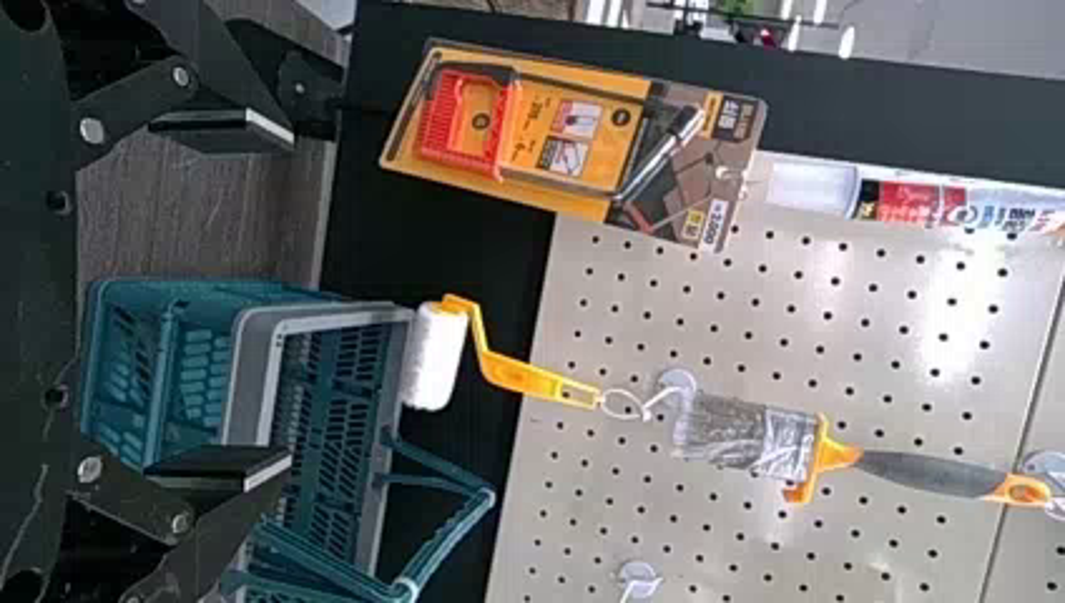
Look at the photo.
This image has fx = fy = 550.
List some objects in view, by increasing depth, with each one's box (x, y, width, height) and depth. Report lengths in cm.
1. teal plastic basket: [80, 279, 259, 191], 34.8 cm
2. packaged tool set: [382, 40, 384, 211], 39.3 cm
3. metal pegboard: [487, 204, 575, 399], 43.1 cm
4. metal pegboard hook: [658, 369, 40, 38], 47.6 cm

